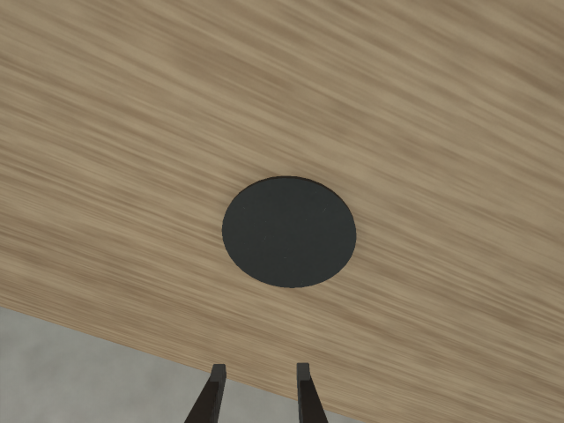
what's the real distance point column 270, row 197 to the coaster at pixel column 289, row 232 3.3 cm
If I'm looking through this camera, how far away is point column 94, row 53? 18.5 cm
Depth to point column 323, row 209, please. 22.3 cm
